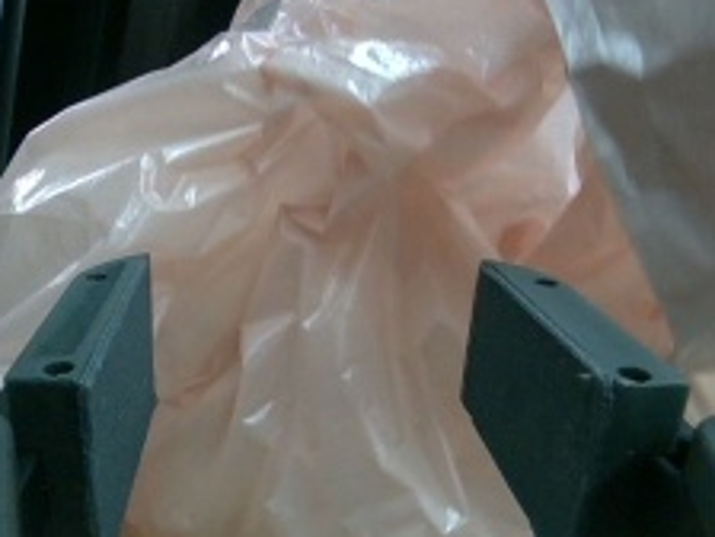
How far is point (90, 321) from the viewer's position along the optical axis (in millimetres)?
85

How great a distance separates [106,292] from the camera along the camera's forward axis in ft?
0.306

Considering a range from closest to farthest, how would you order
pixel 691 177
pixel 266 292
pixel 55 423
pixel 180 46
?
1. pixel 55 423
2. pixel 691 177
3. pixel 266 292
4. pixel 180 46

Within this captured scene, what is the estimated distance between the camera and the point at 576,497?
80 mm

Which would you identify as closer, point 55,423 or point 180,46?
point 55,423

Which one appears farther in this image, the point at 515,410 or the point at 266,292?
the point at 266,292

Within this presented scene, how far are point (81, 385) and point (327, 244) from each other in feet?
0.326

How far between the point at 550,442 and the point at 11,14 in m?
2.603

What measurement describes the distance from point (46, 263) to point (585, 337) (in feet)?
0.414

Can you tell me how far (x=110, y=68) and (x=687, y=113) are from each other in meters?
1.485

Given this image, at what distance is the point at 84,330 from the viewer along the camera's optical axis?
0.271 ft

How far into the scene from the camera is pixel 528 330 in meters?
0.094

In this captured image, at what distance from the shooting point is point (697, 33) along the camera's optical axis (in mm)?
129

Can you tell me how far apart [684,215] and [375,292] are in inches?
2.57

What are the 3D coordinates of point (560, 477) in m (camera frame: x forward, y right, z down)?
(0.084, 0.023, 0.024)

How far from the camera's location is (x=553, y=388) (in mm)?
87

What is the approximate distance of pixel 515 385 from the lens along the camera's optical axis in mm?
96

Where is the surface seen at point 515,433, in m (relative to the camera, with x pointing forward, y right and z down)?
(0.095, 0.020, 0.022)

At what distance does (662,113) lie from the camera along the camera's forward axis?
13.8cm

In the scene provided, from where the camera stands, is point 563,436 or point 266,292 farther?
point 266,292

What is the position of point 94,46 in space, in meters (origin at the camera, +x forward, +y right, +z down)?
(1.355, -0.534, -0.451)

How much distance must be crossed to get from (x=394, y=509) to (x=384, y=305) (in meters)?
0.048

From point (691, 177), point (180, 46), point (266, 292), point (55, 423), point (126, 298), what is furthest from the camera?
point (180, 46)
